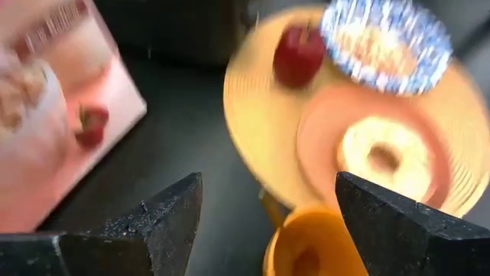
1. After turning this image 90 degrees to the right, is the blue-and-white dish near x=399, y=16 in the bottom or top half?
Bottom.
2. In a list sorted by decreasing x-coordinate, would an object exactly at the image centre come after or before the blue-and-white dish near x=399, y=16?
After.
